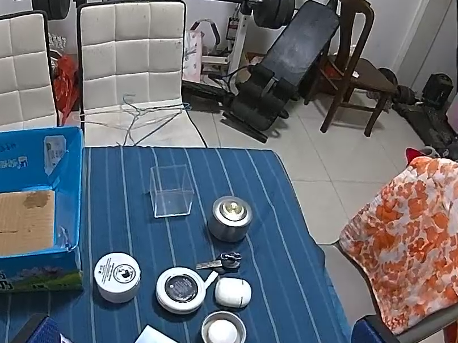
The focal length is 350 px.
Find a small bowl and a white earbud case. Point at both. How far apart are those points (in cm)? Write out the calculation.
Small bowl: pixel (223, 332), depth ≈ 46.8 cm
White earbud case: pixel (232, 291), depth ≈ 50.9 cm
Difference in the image plane ≈ 5.3 cm
Depth difference = 50.9 - 46.8 = 4.1 cm
Distance = √(difference in the image plane² + depth difference²) = √(5.3² + 4.1²) = 6.7 cm
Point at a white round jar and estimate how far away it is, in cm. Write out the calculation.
Location: (118, 277)
Edges: (117, 252), (117, 303)
Size in the image = 303 - 252 = 51 px
Real size ≈ 7.4 cm
Depth = focal length · real size / size in the image = 350 · 7.4 / 51 = 50.8 cm
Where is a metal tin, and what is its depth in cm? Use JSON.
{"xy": [230, 219], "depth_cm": 56.1}
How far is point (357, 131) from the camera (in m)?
2.179
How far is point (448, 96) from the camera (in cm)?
248.2
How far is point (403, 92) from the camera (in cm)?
245.5
